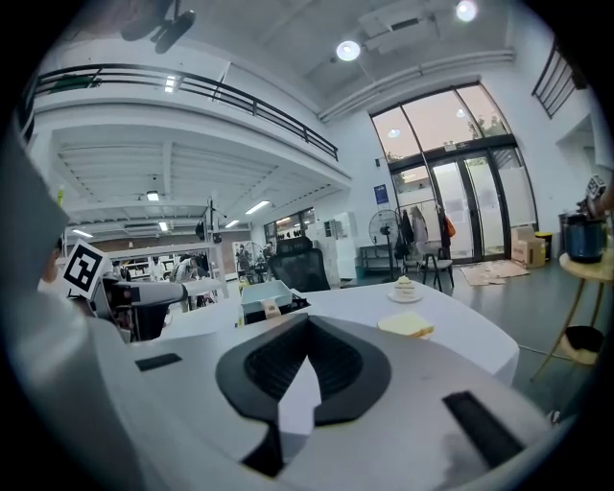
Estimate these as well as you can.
[INFO] nearest to cam (the point at (199, 171)|the pan at (264, 291)): the pan at (264, 291)
[INFO] the point at (361, 181) depth from viewpoint: 3.6 meters
[INFO] sensor-to-point at (298, 220) distance: 5.4 meters
[INFO] the point at (342, 247) observed depth: 3.5 meters
[INFO] more remote of the point at (304, 159) and the point at (236, 231): the point at (236, 231)
[INFO] viewer distance to the point at (399, 124): 2.8 meters
